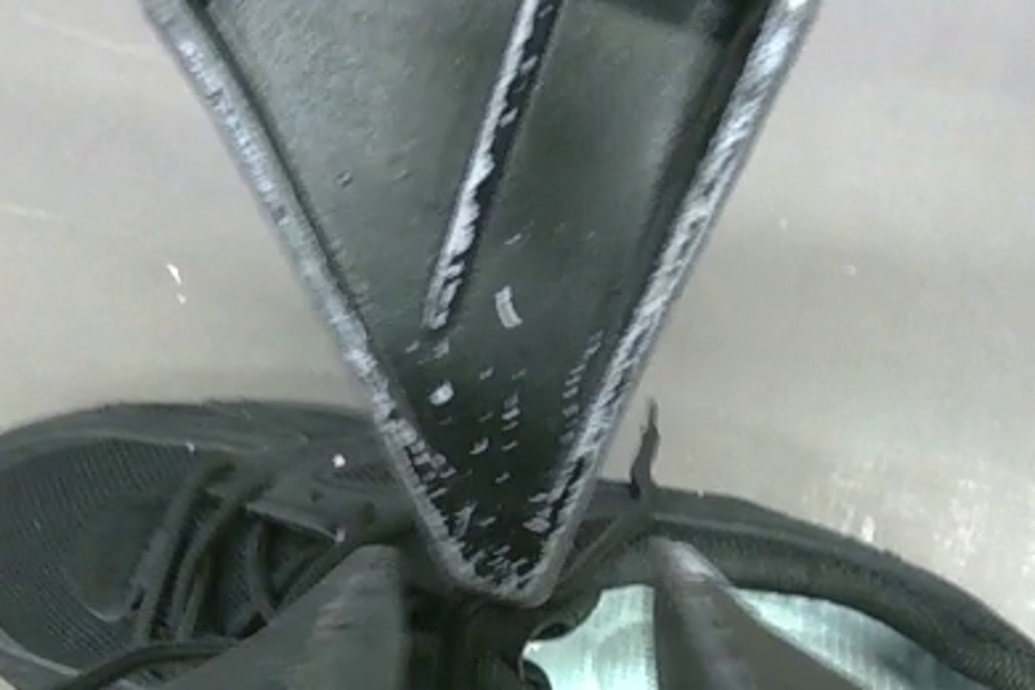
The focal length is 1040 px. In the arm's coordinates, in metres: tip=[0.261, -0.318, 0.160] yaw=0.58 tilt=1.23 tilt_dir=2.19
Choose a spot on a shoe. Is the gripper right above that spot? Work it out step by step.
Shoe: pixel (104, 548)
Spot straight below the gripper: (521, 570)
Gap right in the picture ~ -0.103 m
Gap up in the picture ~ 0.022 m
Picture right, in the arm's axes = (cos(yaw), sin(yaw)) = (cos(0.58), sin(0.58)) = (0.836, 0.548)
Picture up, in the arm's axes = (-sin(yaw), cos(yaw)) = (-0.548, 0.836)
Move = gap right * picture right + gap up * picture up = -0.103 * (0.836, 0.548) + 0.022 * (-0.548, 0.836) = (-0.098, -0.038) m
New position = tip + move = (0.261, -0.318) + (-0.098, -0.038) = (0.163, -0.356) m
Distance to move = sqrt((-0.098)**2 + (-0.038)**2) = 0.105 m
Lined up (within 0.02 m)? 0.105 >= 0.02, so no
